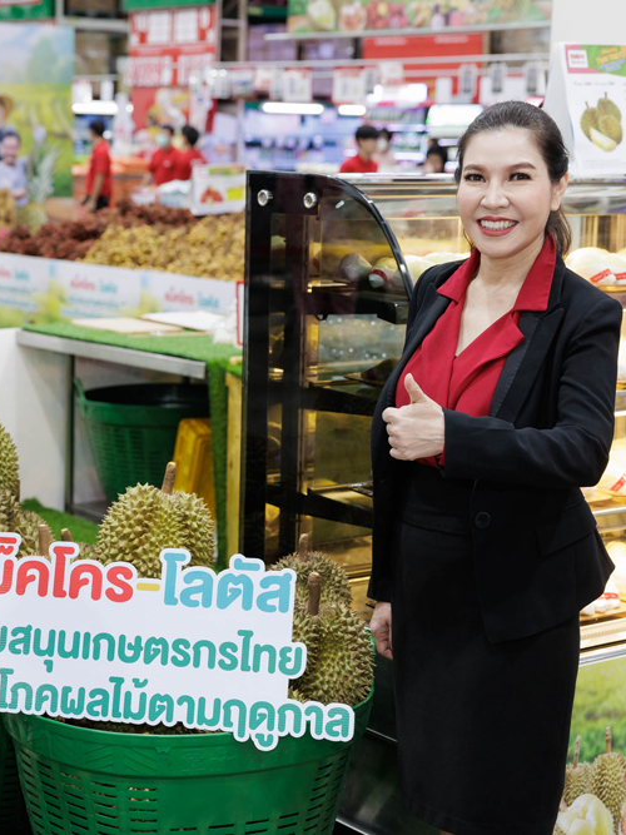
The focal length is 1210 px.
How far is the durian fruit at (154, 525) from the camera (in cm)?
222.7
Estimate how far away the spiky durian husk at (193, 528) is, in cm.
225.4
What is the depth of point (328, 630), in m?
2.229
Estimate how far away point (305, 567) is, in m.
2.576
